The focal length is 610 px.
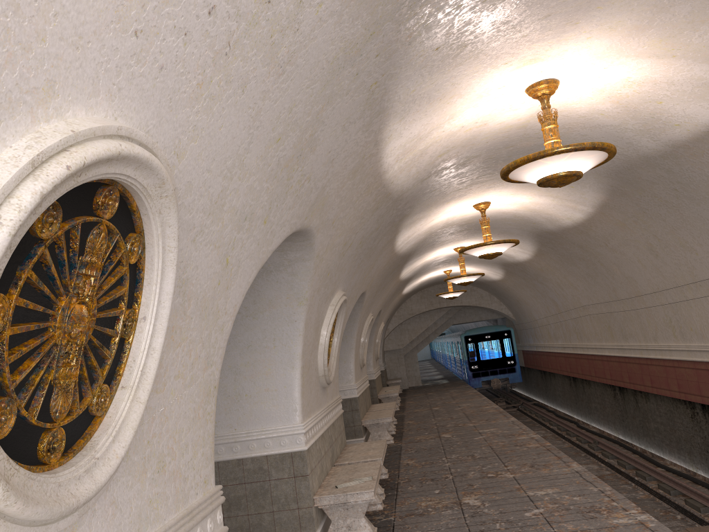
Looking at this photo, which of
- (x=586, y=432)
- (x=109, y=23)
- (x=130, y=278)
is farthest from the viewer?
(x=586, y=432)

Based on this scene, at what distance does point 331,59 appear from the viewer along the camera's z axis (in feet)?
10.4

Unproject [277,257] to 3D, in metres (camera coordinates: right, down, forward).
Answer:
(-0.68, -0.08, 5.41)

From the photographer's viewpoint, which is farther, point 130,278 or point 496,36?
point 496,36

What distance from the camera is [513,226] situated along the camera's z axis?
488 inches

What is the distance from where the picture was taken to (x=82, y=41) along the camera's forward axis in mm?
1590

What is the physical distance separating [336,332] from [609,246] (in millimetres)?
5520

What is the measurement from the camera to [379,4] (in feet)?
10.2

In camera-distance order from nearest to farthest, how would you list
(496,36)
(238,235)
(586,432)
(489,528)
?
(238,235) → (496,36) → (489,528) → (586,432)

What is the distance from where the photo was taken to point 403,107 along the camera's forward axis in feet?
15.4

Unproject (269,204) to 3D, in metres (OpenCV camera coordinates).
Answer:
(-0.50, -0.36, 3.62)

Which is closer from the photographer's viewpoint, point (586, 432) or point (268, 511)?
point (268, 511)

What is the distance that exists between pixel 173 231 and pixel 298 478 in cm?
435

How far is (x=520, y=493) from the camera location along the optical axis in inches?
277

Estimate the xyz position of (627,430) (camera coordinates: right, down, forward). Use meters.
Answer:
(6.12, 3.68, 13.76)

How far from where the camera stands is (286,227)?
4201 millimetres

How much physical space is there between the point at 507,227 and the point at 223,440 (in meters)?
8.26

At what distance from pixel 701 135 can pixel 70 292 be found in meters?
6.29

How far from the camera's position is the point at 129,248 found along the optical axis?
2.13 meters

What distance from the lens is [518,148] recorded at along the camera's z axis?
7.49 m

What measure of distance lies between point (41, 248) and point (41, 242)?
0.02 m

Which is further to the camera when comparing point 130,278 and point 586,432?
point 586,432

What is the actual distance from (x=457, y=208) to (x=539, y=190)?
4.47 feet
